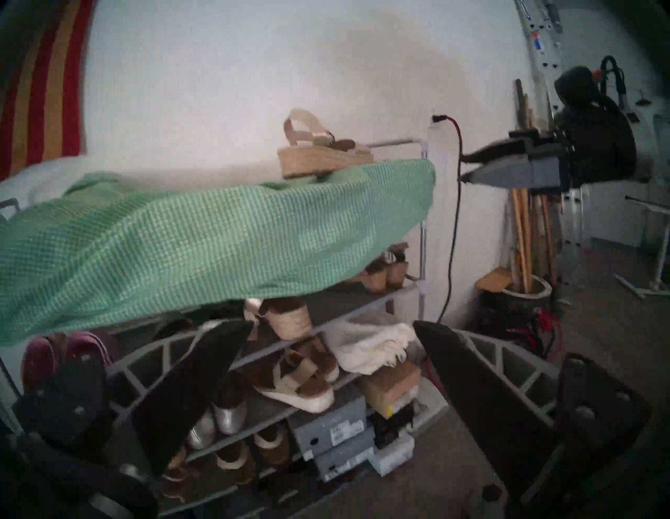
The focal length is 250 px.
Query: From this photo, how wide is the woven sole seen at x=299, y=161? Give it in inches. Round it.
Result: It's about 2 in across.
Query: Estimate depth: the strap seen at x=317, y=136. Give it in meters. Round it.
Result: I'd estimate 0.46 m.
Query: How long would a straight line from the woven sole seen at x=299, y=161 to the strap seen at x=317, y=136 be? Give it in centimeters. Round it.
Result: Around 6 cm.
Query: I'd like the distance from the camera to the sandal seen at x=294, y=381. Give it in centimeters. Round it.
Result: 50 cm.
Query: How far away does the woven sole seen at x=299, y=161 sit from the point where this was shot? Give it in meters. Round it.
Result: Maybe 0.45 m.
